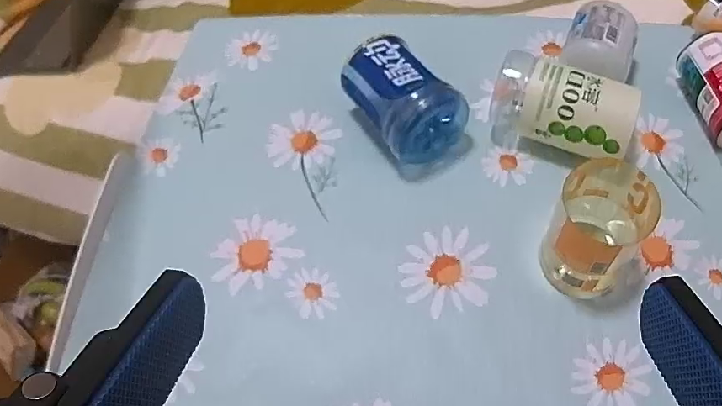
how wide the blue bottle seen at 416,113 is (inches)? 2.2
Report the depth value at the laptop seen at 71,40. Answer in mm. 696
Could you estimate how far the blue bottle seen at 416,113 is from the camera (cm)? 35.7
